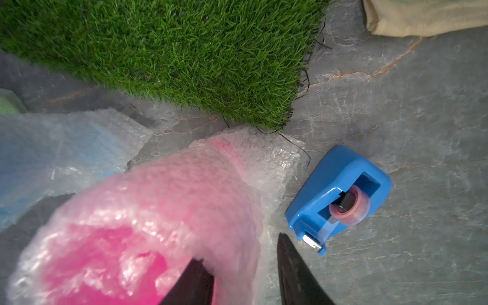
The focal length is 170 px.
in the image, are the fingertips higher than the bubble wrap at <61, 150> No.
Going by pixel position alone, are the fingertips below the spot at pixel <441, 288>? No.
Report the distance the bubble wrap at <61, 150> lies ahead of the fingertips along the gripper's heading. 83 mm.
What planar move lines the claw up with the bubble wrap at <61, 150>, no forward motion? Left: 179 mm, then up: 12 mm.
